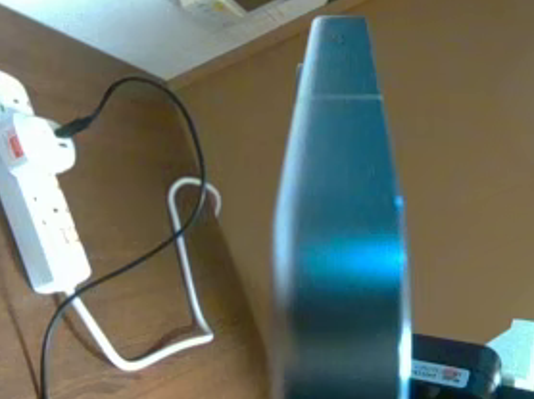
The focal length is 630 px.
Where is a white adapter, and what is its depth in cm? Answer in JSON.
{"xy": [27, 156], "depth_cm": 52.2}
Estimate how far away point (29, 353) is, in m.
0.512
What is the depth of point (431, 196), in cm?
89.8
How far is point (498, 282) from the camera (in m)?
0.877
